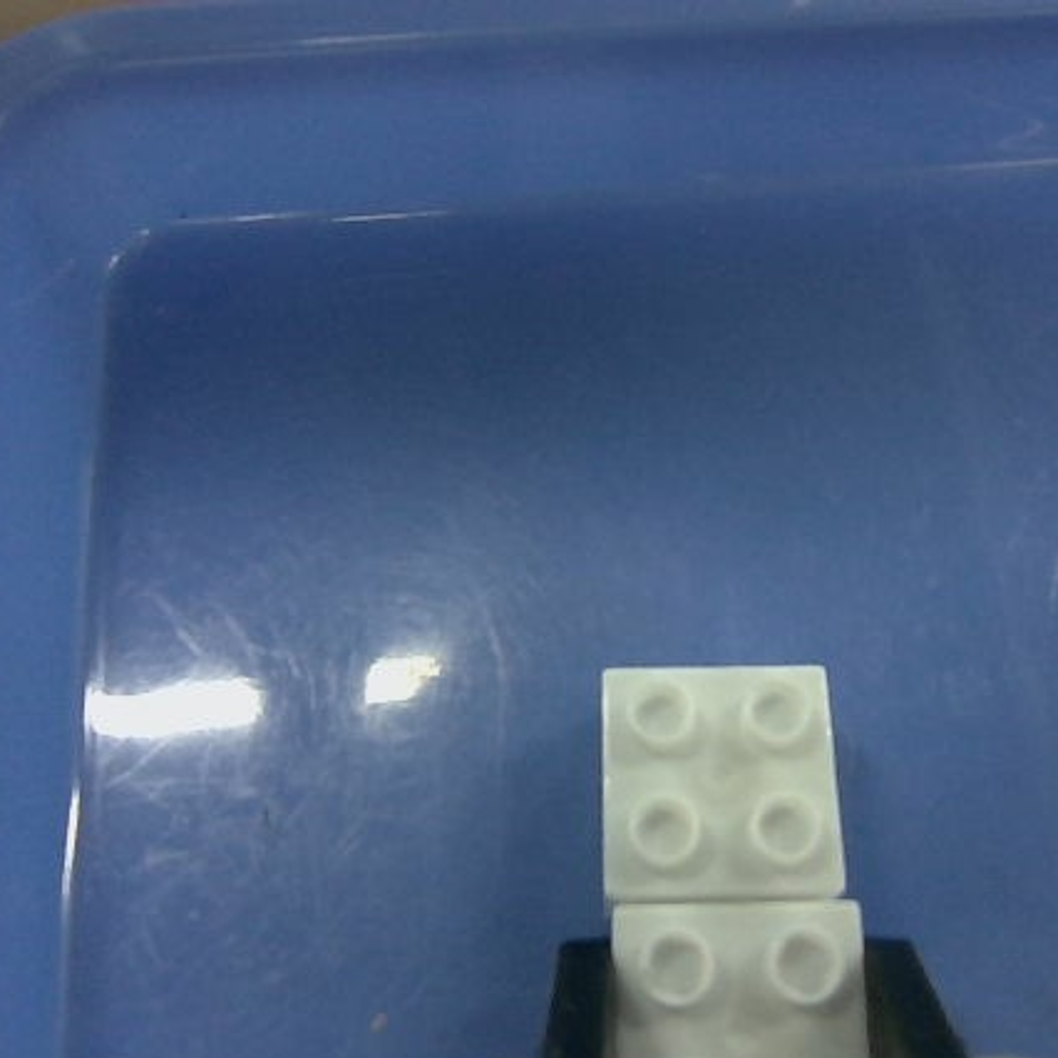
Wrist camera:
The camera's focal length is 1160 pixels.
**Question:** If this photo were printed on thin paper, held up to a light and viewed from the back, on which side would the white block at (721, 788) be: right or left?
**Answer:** left

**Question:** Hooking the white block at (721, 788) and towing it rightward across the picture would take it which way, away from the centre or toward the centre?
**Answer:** away from the centre

